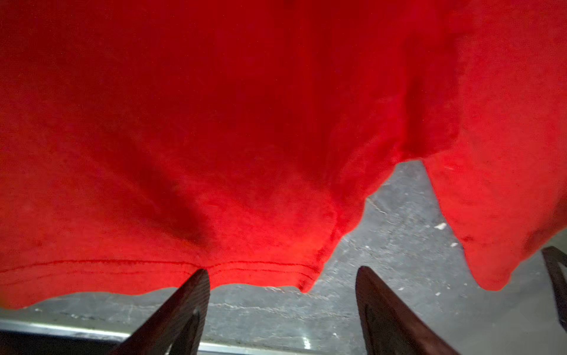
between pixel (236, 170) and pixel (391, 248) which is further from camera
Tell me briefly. pixel (391, 248)
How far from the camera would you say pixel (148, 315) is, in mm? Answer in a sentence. It's about 123 mm away.
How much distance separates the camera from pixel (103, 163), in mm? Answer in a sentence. The depth is 75 mm.
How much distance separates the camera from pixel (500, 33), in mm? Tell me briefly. Somewhere near 99 mm.
